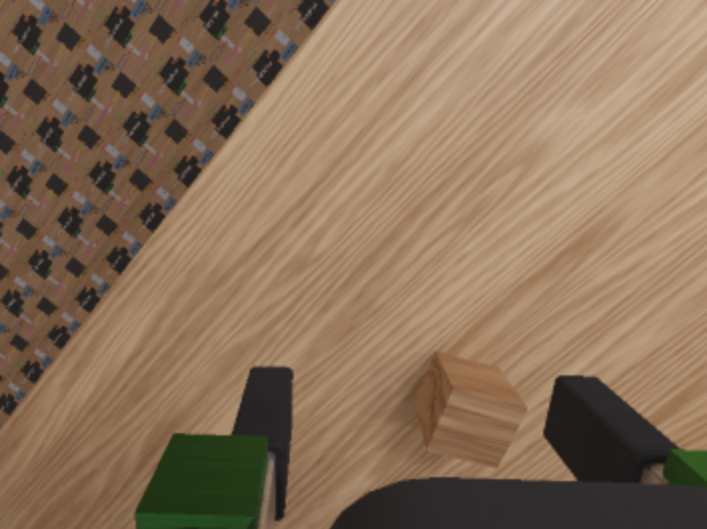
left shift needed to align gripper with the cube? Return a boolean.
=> False
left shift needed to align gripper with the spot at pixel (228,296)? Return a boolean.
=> True
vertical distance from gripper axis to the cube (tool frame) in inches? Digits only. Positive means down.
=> 2.4
